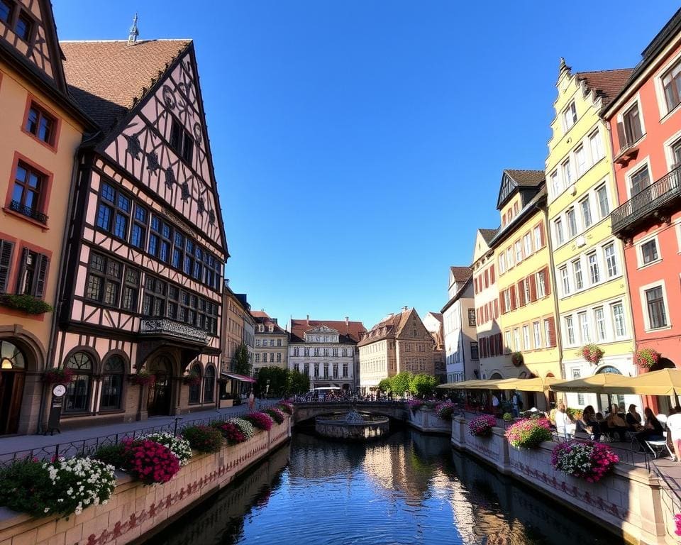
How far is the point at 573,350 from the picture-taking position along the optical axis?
26609mm

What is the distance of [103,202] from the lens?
2162 cm

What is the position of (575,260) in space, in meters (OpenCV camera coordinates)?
(13.26, -0.66, 26.56)

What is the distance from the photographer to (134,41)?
32625mm

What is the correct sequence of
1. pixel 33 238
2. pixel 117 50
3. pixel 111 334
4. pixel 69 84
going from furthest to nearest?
1. pixel 117 50
2. pixel 69 84
3. pixel 111 334
4. pixel 33 238

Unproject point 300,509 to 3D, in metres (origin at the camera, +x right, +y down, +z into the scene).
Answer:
(-1.40, 8.29, 16.45)

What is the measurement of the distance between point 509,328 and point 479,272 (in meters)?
9.34

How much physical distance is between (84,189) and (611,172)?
79.8 ft

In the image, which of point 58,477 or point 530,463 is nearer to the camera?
point 58,477

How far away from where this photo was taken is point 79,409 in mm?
19891

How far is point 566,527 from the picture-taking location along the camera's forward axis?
44.7 feet

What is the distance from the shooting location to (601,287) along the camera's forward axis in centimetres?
2378

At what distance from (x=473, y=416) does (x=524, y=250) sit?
12183 mm

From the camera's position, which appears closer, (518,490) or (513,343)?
(518,490)

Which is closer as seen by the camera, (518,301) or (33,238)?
(33,238)

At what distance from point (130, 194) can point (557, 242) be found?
24.4 meters

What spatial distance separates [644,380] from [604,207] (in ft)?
40.2

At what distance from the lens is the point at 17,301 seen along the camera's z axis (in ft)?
53.4

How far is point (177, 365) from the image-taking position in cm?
2822

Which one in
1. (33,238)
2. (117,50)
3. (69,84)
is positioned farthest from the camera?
(117,50)

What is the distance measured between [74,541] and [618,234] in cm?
2314

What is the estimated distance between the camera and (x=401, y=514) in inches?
624

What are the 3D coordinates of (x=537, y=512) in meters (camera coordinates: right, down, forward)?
(6.48, 7.88, 15.49)
